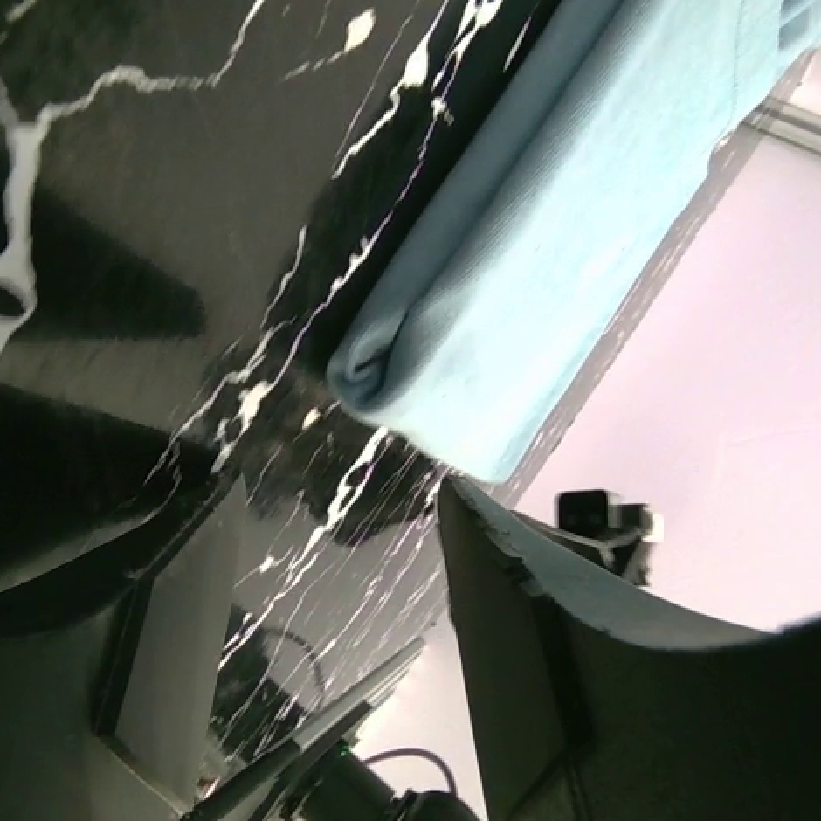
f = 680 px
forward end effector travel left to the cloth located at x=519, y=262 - 5.5 centimeters.
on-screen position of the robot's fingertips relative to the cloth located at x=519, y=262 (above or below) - Below.
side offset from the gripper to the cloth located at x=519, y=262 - 4.5 centimeters to the right.
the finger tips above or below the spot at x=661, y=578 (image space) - Above.
